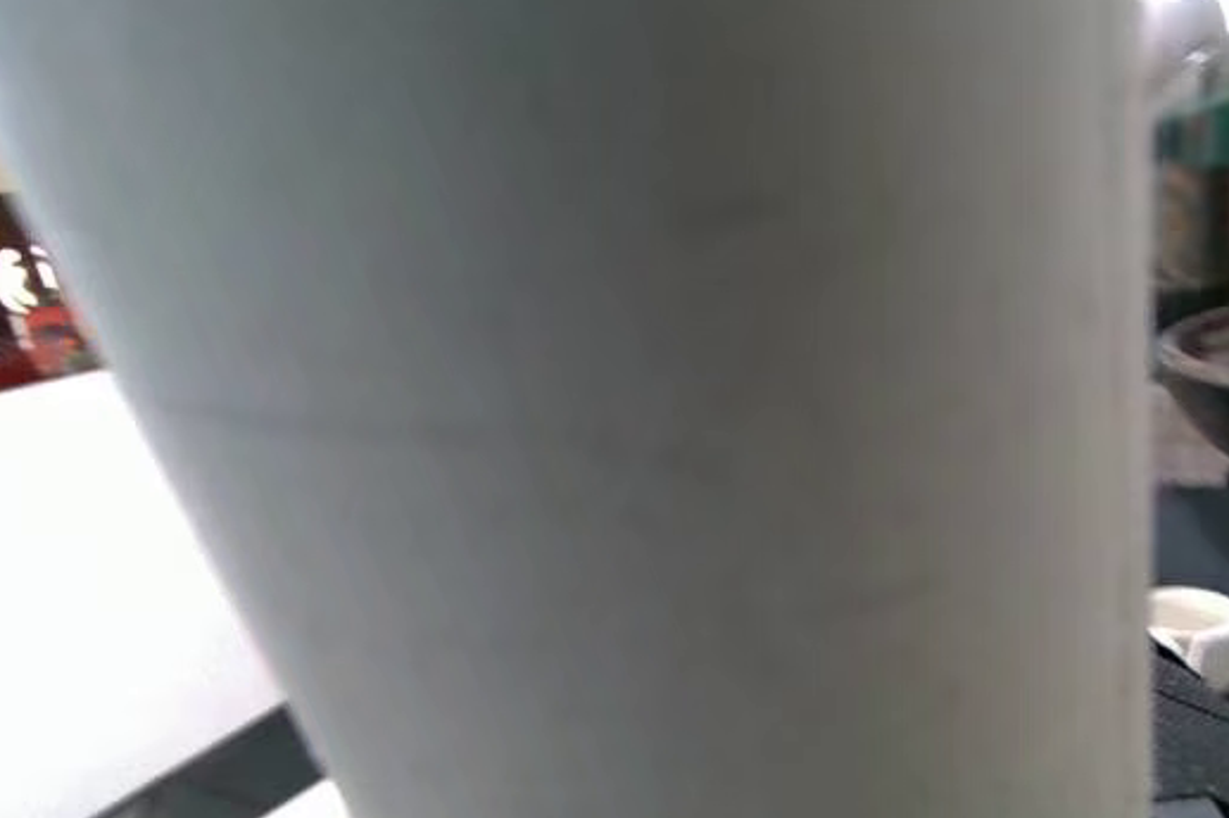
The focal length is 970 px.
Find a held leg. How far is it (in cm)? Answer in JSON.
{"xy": [662, 403], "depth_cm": 4.7}
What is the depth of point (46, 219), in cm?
5.1
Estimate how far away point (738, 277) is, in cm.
4.5
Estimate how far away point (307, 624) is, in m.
0.056
